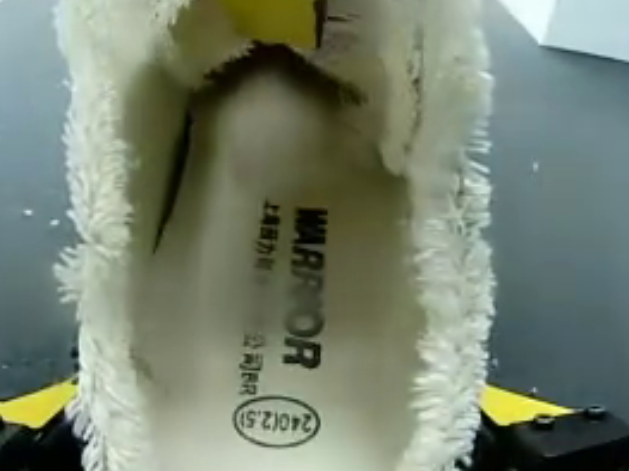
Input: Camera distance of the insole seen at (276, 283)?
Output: 0.123 m
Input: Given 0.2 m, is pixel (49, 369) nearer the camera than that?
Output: Yes
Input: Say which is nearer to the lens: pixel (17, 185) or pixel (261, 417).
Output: Pixel (261, 417)
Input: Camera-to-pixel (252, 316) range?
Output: 0.117 m
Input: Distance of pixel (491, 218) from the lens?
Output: 0.178 m
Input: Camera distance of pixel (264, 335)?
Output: 0.115 m
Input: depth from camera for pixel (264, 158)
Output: 0.138 m
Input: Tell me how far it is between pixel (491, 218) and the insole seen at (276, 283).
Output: 0.094 m
